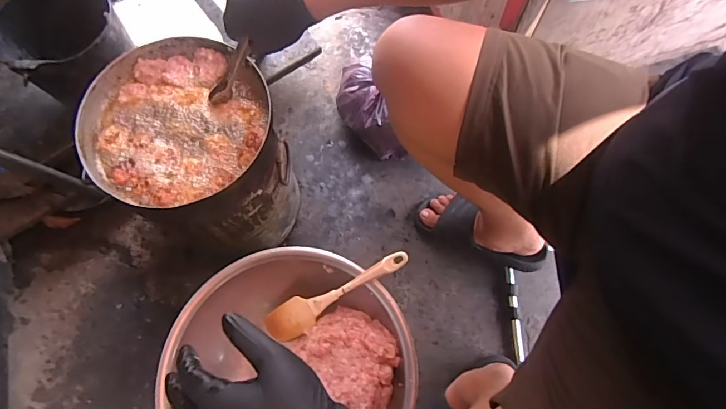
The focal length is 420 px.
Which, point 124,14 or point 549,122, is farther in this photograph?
point 124,14

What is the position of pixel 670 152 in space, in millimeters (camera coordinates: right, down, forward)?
(216, -37, 296)

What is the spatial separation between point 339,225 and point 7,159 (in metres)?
0.592

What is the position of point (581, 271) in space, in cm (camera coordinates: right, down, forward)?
(25.9, 7.9, 49.7)

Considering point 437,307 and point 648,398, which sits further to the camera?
point 437,307

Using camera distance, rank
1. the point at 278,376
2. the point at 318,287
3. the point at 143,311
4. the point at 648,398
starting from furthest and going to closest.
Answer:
the point at 143,311, the point at 318,287, the point at 648,398, the point at 278,376

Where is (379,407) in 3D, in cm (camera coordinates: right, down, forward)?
(2.0, 25.1, 52.0)

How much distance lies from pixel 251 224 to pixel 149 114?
24.3cm

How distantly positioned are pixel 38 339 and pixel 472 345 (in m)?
0.840

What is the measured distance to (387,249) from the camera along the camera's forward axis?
3.077ft

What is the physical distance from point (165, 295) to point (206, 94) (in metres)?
0.463

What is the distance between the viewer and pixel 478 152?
53.6 centimetres

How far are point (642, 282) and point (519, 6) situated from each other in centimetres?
40.0

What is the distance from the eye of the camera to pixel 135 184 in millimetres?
619

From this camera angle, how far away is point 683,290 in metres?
0.280

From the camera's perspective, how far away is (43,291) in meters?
0.838

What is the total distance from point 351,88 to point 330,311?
1.778ft

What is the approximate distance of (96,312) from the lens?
2.760ft

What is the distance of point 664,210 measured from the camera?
304 millimetres

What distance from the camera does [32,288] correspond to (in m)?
0.836

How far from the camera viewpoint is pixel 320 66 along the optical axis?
1.106 m

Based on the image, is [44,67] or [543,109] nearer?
[543,109]

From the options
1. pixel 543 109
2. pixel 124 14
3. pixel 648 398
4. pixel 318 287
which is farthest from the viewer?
pixel 124 14
